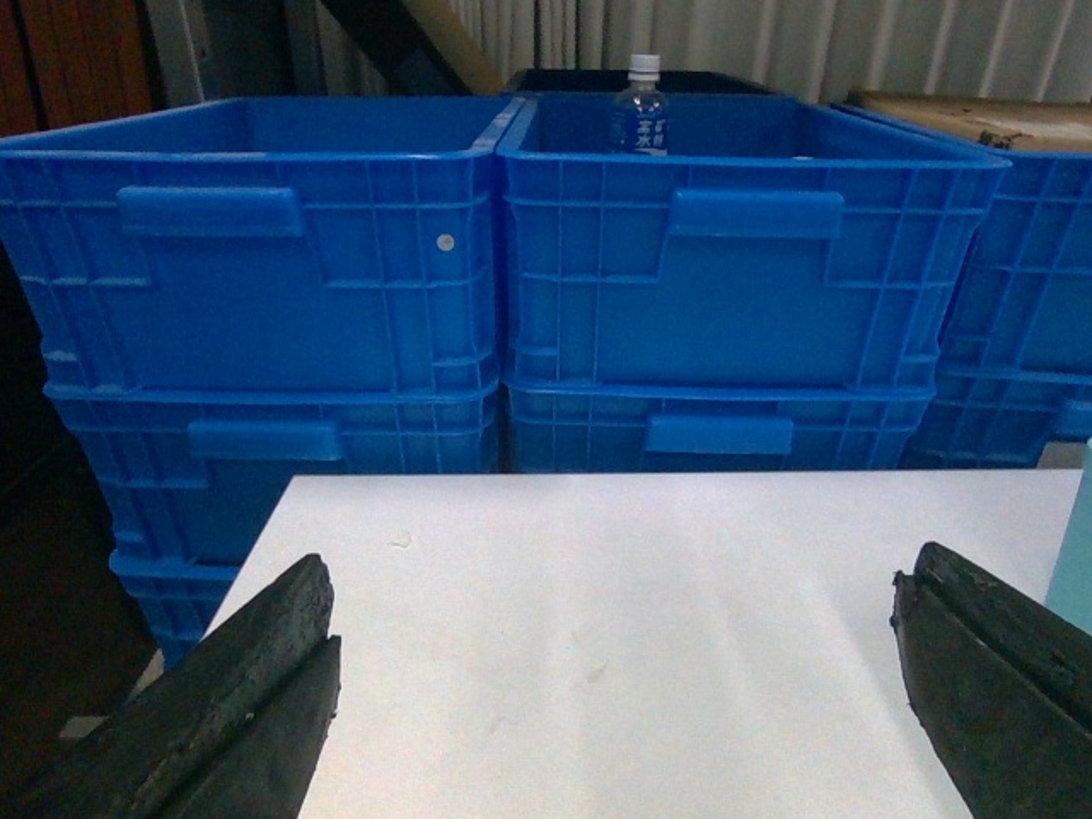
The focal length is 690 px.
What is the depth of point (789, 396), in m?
0.494
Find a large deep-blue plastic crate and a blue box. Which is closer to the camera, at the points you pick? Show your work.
Large deep-blue plastic crate: pixel (787, 251), depth ≈ 44.7 cm
Blue box: pixel (567, 430), depth ≈ 51.7 cm
Comparison: 44.7 < 51.7
Answer: large deep-blue plastic crate
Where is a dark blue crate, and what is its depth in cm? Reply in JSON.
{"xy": [992, 417], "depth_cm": 54.8}
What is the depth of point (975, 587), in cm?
8.7
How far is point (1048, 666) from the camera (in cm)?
7.5
